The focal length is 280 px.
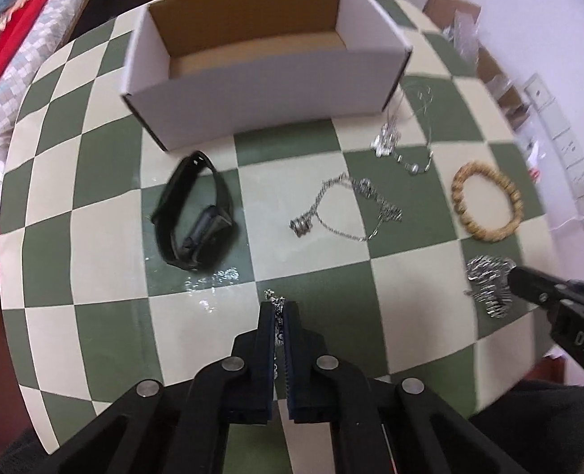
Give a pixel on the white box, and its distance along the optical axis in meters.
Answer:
[265,99], 0.160 meters

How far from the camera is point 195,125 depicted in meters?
0.166

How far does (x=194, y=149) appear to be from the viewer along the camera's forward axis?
0.187m

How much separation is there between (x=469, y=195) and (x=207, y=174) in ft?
0.666

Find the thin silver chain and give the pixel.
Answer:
(274,298)

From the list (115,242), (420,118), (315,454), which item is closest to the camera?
(315,454)

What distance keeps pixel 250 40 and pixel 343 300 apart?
243mm

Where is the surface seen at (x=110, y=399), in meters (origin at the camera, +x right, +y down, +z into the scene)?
(-0.134, 0.123, 0.146)

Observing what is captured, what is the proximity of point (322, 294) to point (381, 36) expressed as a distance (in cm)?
18.3

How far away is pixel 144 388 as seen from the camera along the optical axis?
0.194 feet

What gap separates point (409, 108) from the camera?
0.202 metres

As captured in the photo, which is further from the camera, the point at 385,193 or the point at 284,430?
the point at 385,193

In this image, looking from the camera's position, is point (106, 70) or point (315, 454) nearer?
point (315, 454)

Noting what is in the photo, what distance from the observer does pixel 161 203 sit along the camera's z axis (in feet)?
0.516

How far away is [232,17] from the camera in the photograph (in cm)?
18.3

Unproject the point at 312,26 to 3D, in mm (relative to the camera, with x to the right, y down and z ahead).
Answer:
(23, -206, 211)

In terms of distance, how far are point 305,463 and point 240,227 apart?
0.571 feet

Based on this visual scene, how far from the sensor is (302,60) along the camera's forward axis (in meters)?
0.132

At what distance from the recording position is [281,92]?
6.20 inches
